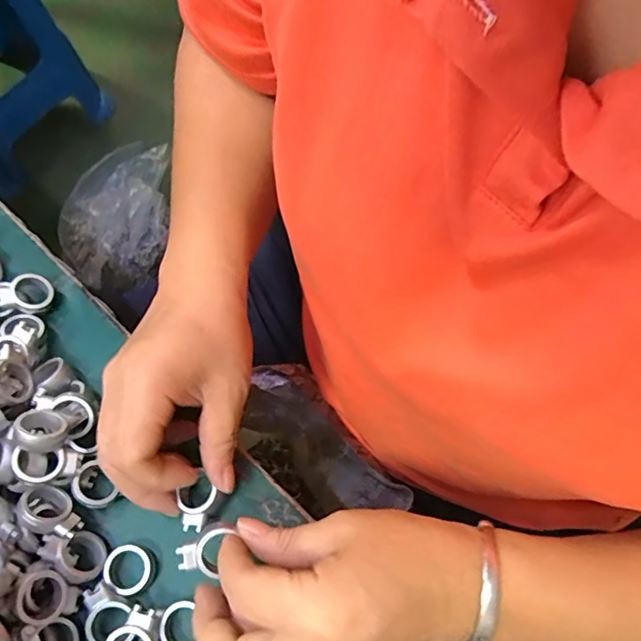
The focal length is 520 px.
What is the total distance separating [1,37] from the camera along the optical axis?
131.5cm

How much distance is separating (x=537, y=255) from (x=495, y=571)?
0.126 meters

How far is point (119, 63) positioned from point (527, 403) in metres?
1.608

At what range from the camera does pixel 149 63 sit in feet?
5.109

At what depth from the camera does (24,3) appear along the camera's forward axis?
40.95 inches

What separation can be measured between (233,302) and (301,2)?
0.441 feet

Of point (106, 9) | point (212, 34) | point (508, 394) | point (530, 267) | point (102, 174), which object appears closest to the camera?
point (530, 267)

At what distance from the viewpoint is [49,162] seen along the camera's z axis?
133.2 centimetres

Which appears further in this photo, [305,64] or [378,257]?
[378,257]

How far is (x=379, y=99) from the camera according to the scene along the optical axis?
0.668ft

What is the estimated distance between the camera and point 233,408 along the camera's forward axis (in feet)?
0.865

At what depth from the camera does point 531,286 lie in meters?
0.189

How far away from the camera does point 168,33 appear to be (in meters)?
1.591

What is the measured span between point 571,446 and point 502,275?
2.74 inches

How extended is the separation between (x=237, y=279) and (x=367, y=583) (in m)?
0.167

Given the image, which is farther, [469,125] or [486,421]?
[486,421]

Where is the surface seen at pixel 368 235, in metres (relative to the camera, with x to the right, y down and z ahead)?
(0.020, -0.035, 0.236)

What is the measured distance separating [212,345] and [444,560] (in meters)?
0.144

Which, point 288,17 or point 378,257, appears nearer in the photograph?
point 288,17

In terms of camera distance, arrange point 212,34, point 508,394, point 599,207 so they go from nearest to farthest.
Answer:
point 599,207 → point 508,394 → point 212,34

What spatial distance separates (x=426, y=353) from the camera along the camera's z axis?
0.771ft

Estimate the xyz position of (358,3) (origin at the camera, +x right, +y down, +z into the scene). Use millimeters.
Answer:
(12, -102, 189)

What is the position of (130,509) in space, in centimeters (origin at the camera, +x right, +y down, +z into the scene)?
(-11.0, 11.0, 28.5)
